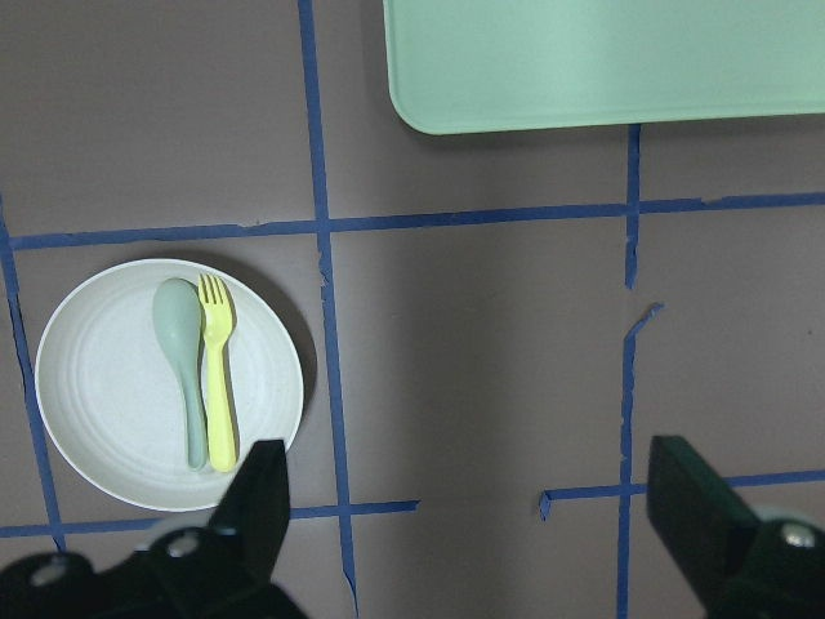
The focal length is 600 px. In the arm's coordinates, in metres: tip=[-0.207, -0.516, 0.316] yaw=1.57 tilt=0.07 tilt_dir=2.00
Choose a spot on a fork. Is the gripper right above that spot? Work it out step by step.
Fork: at (221, 388)
Where the gripper would land: (420, 286)
Gap right in the image ≈ -0.157 m
Gap up in the image ≈ -0.077 m
Image right, in the arm's axes = (cos(yaw), sin(yaw)) = (cos(1.57), sin(1.57)) = (0.001, 1.000)
Image up, in the arm's axes = (-sin(yaw), cos(yaw)) = (-1.000, 0.001)
Move = gap right × image right + gap up × image up = -0.157 × (0.001, 1.000) + (-0.077) × (-1.000, 0.001) = (0.077, -0.157) m
New position = tip + move = (-0.207, -0.516) + (0.077, -0.157) = (-0.130, -0.673) m
Length of the move = √(0.077² + (-0.157)²) = 0.175 m
Lined up (within 0.02 m)? 0.175 ≥ 0.02, so no
